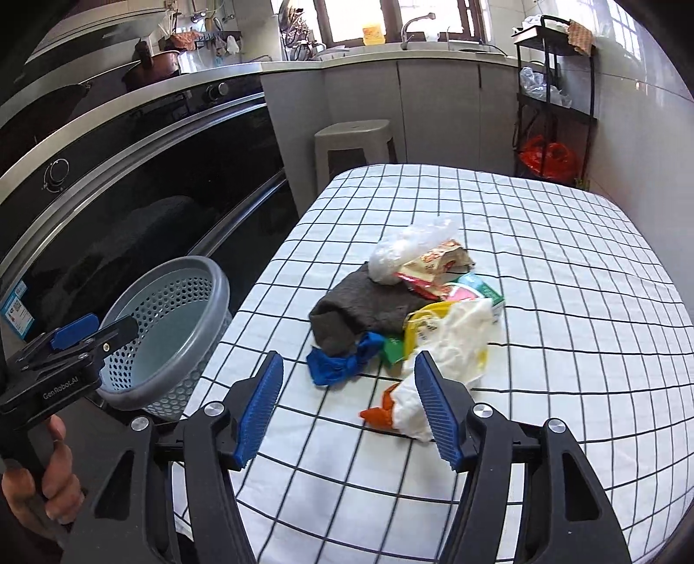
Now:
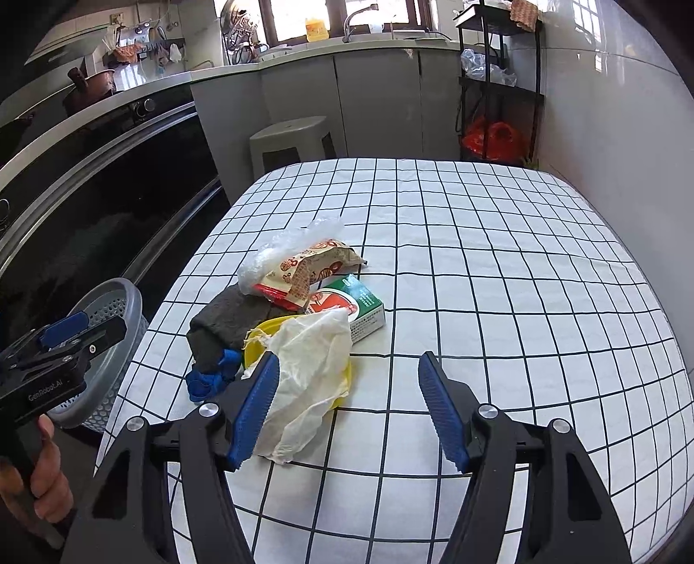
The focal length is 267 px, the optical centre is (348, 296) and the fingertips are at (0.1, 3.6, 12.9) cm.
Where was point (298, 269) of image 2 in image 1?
[439, 262]
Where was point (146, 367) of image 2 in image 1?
[244, 349]
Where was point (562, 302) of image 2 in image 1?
[622, 312]
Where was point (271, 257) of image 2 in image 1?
[407, 248]
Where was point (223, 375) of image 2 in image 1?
[360, 357]
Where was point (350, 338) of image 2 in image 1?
[491, 325]
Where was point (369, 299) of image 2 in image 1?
[492, 295]
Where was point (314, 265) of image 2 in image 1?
[446, 260]
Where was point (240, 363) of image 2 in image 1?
[383, 346]
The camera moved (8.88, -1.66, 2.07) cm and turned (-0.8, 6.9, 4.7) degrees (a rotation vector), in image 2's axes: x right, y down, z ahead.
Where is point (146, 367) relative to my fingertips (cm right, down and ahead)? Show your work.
Same point in image 1: (244, 349)
Lens distortion: too large to triangulate
Depth by eye: about 22.5 cm
Right of the camera: about -22.3 cm
Down from the camera: about 7.9 cm
Offset = (right, down, depth) - fingertips = (-22.3, 7.9, 22.5) - (0.1, 3.6, 12.9) = (-22.4, 4.3, 9.6) cm
Between the fingers? no
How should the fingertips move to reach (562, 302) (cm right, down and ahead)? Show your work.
Same point in image 1: (622, 312)
Lens distortion: too large to triangulate
Depth by eye: about 21.3 cm
Right of the camera: about 22.5 cm
Down from the camera: about 0.7 cm
Offset = (right, down, depth) - fingertips = (22.5, 0.7, 21.3) - (0.1, 3.6, 12.9) = (22.4, -2.9, 8.4) cm
Between the fingers? no
